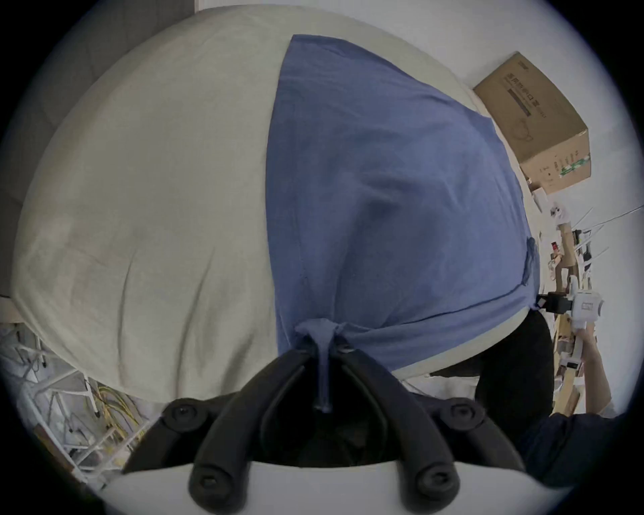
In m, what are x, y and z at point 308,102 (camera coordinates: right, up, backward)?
(-0.015, 0.162, -0.154)

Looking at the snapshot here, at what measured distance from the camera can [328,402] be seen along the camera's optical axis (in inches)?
3.40

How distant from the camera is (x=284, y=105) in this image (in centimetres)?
15.0

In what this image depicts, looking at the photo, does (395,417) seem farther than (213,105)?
No

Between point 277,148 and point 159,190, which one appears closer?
point 159,190

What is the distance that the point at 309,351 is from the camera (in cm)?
9.0

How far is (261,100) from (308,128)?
0.060 metres

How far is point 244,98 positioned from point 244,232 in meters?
0.140

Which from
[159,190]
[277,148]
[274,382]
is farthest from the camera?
[277,148]

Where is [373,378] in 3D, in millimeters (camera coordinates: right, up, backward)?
(20, -48, -64)

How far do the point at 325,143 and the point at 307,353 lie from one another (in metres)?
0.169

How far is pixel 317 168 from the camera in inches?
6.07

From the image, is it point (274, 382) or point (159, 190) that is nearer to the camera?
point (274, 382)

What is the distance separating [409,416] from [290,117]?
0.739ft

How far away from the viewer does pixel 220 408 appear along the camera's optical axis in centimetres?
4.8

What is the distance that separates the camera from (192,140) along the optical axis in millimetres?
120

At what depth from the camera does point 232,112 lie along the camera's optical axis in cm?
13.2

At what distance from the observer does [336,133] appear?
6.24 inches

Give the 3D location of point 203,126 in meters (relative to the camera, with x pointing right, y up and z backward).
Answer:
(-0.107, 0.119, -0.123)

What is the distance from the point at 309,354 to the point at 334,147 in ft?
0.550

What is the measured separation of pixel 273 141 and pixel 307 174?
0.047 meters

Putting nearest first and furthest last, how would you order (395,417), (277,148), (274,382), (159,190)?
(395,417) < (274,382) < (159,190) < (277,148)

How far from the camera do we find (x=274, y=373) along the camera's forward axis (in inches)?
2.74
